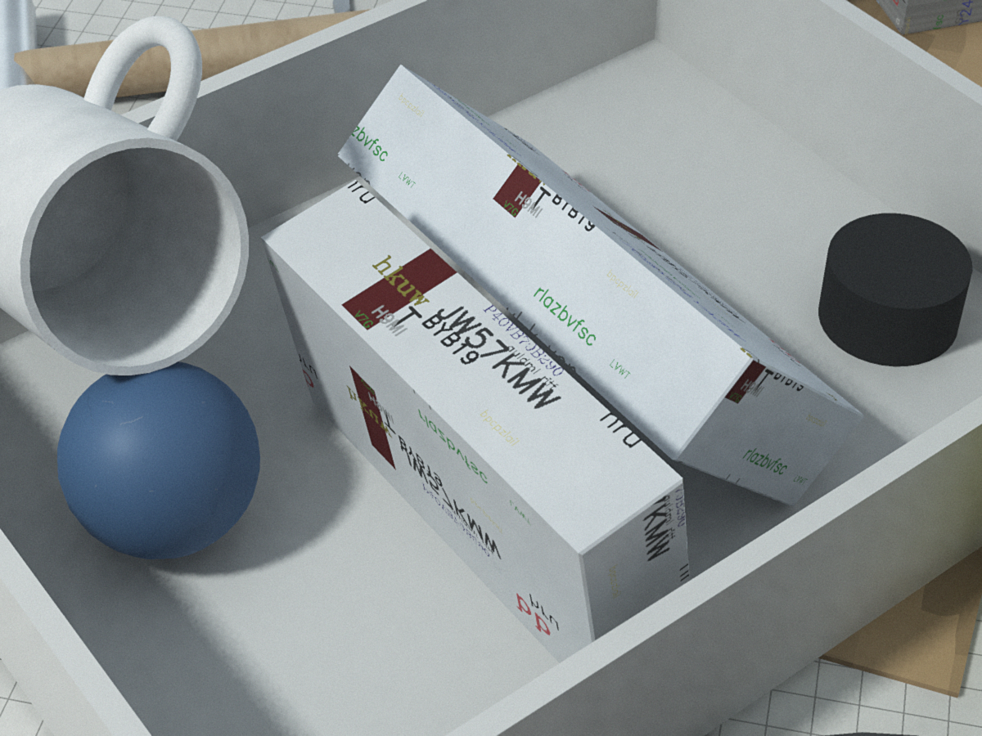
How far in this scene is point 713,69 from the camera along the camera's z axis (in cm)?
81.4

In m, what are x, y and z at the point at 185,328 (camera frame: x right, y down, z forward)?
(-0.102, -0.013, 0.615)

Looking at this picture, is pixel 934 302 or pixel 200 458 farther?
pixel 934 302

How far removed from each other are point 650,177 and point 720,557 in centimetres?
20.2

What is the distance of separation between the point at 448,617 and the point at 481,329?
0.334ft

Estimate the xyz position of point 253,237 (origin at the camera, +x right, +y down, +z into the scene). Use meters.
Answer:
(-0.096, -0.053, 0.746)

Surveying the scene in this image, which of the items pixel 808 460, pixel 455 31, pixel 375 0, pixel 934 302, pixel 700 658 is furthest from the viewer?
pixel 375 0

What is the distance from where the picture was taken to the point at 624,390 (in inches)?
23.12

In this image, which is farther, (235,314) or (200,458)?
(235,314)

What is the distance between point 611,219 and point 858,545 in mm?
165

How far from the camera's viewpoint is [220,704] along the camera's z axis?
588 mm

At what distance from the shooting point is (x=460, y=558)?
2.064ft

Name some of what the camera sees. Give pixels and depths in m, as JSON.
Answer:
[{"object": "box", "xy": [477, 425], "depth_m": 0.552}, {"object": "ball", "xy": [159, 461], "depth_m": 0.584}]

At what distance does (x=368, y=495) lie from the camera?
2.129 ft

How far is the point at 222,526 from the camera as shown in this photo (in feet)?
1.99

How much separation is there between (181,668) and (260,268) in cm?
19.2

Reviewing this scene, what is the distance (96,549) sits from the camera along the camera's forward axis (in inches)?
24.90

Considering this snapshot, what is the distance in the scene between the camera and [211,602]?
0.62m
